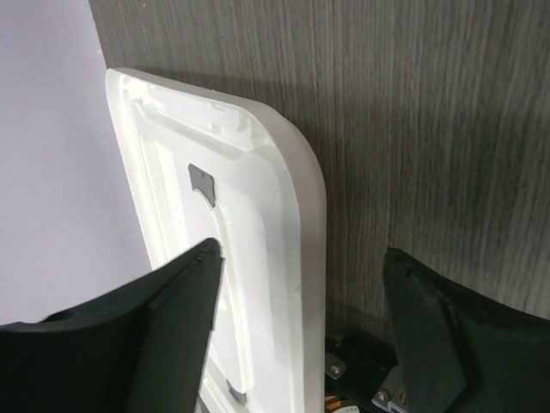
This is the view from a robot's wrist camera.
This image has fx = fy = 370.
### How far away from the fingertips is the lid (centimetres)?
5.8 centimetres

